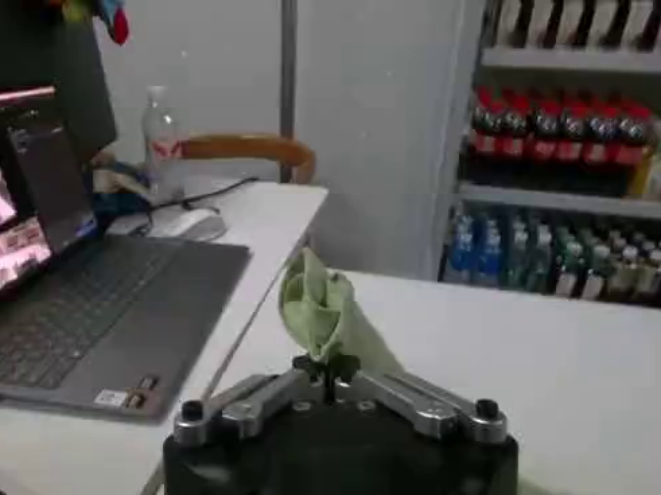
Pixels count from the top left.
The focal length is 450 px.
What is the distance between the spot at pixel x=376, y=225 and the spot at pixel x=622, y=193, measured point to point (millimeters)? The distance is about 956 millimeters.
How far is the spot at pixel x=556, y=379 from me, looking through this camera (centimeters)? It's roughly 47 centimeters from the lens.
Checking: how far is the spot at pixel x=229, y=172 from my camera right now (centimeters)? It's about 201 centimeters away.
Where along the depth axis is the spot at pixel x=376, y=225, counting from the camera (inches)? About 79 inches.
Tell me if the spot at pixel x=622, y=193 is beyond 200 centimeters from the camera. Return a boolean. False
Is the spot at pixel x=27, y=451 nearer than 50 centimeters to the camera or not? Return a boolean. True
